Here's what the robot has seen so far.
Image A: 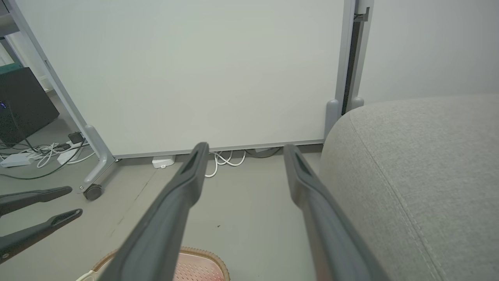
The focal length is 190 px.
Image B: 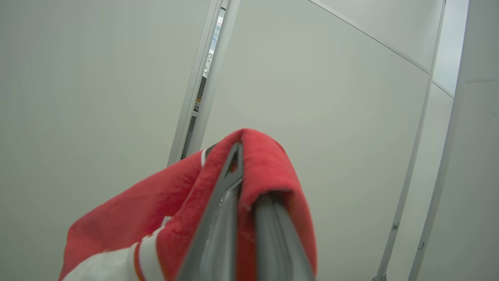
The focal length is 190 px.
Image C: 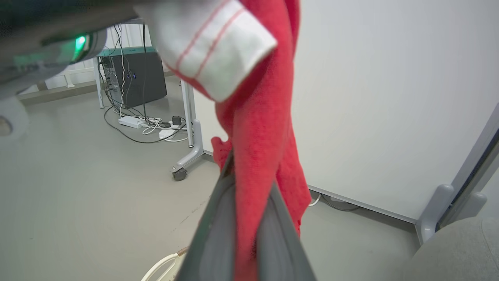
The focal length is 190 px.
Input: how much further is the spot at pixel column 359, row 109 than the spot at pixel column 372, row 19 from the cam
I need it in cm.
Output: Close to 10.4 centimeters.
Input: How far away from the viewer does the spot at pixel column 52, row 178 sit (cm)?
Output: 89.0 centimeters, roughly.
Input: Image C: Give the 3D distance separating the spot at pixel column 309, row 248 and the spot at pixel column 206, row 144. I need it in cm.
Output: approx 64.2 centimeters
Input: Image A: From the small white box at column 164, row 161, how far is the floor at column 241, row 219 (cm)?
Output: Best guess: 46.9 centimeters.
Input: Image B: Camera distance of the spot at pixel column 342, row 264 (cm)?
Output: Close to 88.1 centimeters.
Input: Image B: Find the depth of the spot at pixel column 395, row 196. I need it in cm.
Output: It's 96.5 centimeters away.
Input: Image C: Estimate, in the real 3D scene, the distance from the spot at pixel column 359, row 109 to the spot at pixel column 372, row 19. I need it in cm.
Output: Estimated: 24.2 centimeters.
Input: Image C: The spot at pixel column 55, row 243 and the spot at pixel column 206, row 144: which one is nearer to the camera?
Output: It's the spot at pixel column 55, row 243.
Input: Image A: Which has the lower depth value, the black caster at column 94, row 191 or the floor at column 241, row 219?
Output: The floor is nearer the lens.
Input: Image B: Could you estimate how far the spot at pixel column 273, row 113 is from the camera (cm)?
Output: I'd estimate 64.0 centimeters.
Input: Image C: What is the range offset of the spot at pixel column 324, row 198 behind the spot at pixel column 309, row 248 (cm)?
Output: The spot at pixel column 324, row 198 is 19.2 centimeters farther back.
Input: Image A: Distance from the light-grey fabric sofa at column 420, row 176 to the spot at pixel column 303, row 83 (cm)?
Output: About 46.8 centimeters, straight-line.
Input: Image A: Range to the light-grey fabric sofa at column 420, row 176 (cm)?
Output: Its depth is about 21.3 centimeters.
